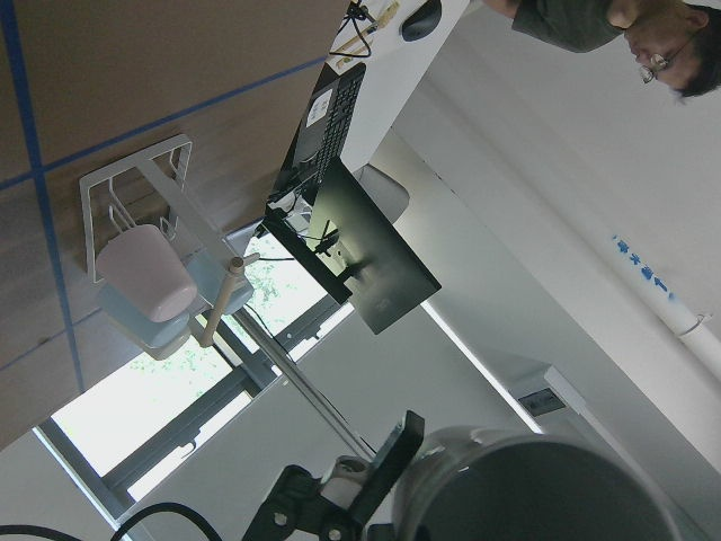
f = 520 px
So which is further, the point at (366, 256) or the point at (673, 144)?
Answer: The point at (673, 144).
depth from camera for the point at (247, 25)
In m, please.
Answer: 0.53 m.
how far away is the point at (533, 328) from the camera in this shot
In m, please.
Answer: 2.45 m.
